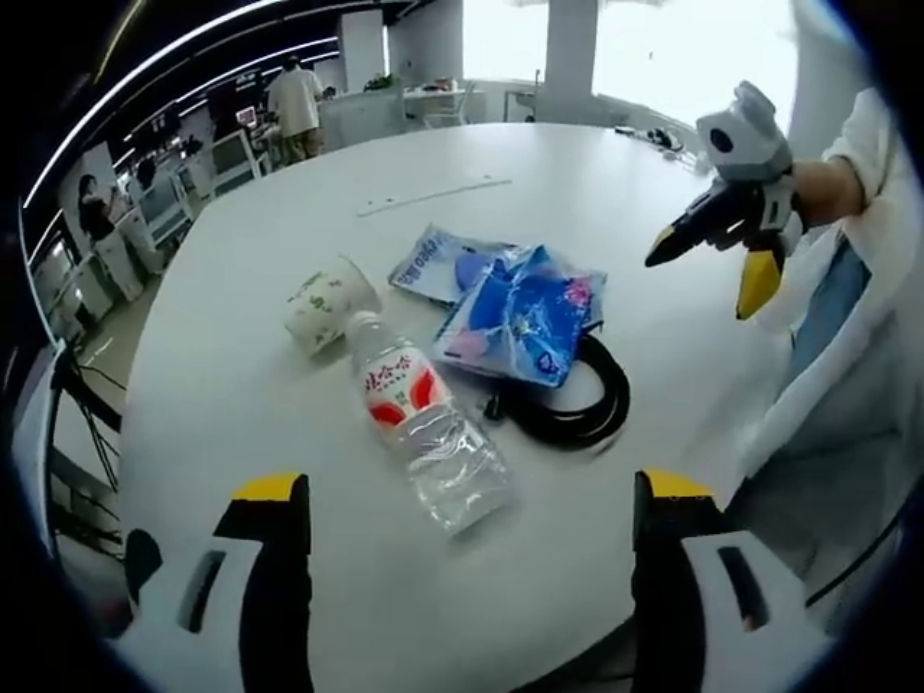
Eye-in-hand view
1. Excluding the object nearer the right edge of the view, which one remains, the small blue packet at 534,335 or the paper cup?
the paper cup
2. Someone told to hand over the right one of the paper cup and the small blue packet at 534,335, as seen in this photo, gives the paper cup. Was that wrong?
yes
